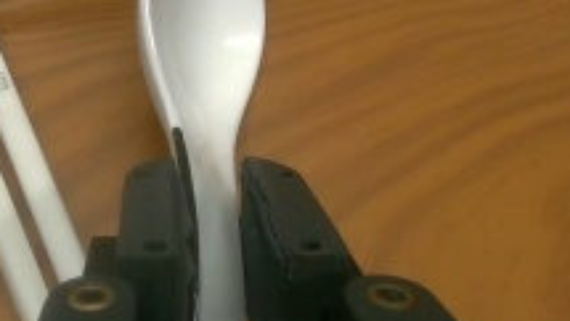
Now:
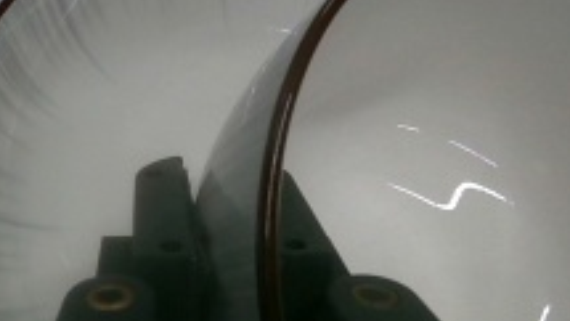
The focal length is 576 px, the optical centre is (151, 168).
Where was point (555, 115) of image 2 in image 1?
out of view
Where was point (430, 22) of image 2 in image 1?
out of view
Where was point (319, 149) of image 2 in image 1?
out of view
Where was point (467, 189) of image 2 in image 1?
out of view
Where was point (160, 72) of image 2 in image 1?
out of view
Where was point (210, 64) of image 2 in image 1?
out of view
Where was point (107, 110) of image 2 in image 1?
out of view
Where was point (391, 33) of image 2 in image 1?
out of view
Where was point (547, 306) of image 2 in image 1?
out of view
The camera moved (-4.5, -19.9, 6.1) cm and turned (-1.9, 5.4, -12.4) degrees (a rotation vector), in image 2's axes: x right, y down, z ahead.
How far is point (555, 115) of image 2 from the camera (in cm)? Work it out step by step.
In image 1: out of view, so can't triangulate
Depth ≈ 11.0 cm
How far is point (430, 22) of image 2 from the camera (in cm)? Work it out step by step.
In image 1: out of view, so can't triangulate
Depth ≈ 10.0 cm
